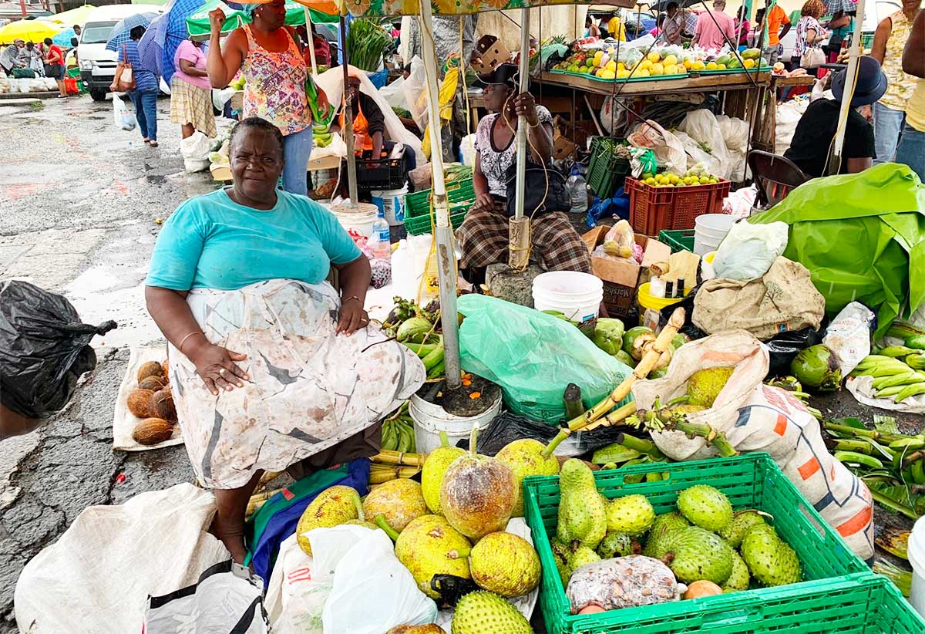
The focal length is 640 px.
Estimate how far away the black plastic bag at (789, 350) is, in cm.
353.5
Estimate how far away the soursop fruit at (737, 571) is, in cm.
195.8
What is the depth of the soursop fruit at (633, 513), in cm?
210.4
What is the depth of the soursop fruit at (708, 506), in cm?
210.4
